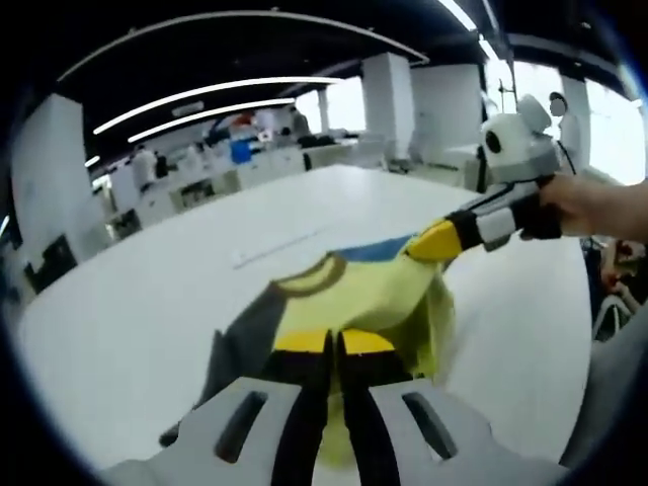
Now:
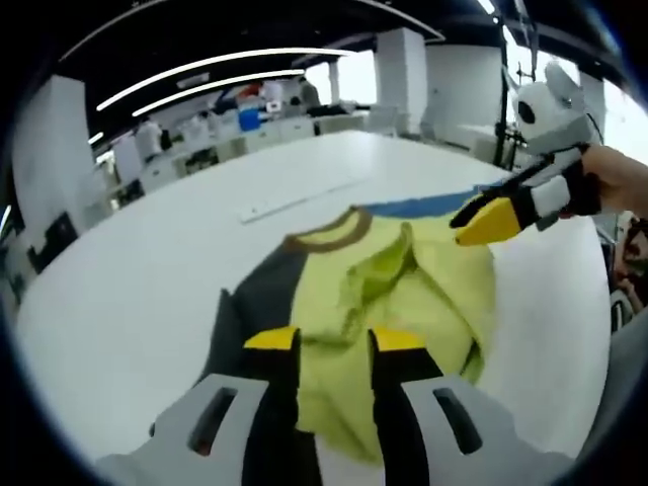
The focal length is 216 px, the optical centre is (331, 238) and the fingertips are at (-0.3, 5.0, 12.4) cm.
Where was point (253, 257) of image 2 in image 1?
[241, 301]
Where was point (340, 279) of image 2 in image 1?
[314, 322]
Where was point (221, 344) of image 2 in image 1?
[216, 376]
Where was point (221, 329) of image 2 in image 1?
[215, 363]
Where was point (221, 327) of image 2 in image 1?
[215, 361]
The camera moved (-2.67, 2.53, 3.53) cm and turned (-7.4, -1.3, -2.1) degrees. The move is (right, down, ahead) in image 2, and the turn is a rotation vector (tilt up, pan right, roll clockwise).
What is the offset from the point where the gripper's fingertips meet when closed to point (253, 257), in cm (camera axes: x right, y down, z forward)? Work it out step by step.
In image 1: (241, 301)
Lens distortion: too large to triangulate
Depth by eye ≈ 26.9 cm
Right of the camera ≈ -10.2 cm
Down from the camera ≈ 2.6 cm
Offset = (right, down, depth) - fingertips = (-10.2, 2.6, 26.9) - (-0.3, 5.0, 12.4) = (-9.9, -2.4, 14.5) cm
Between the fingers? no
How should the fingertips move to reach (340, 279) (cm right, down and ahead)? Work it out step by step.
In image 1: (314, 322)
Lens distortion: small
With the camera's turn undone = (314, 322) rotated by (7.4, 1.3, 2.1) degrees = (317, 291)
Disparity in x = 317 - 340 = -23 px
Pixels from centre = 317 - 331 = -14 px
Depth = (focal length * move right - pixels from centre * move ahead) / disparity = (216 * (-2.67) - (-14) * 3.53) / (-23) = (-576.72 - (-49.42)) / (-23) = -527.3 / (-23) = 22.9 cm
Right of the camera = (x - centre x) * depth / focal length = (340 - 331) * 22.9 / 216 = 1.0 cm
Down from the camera = (y - centre y) * depth / focal length = (279 - 238) * 22.9 / 216 = 4.3 cm
Offset = (right, down, depth) - fingertips = (1.0, 4.3, 22.9) - (-0.3, 5.0, 12.4) = (1.3, -0.7, 10.5) cm
Between the fingers? no
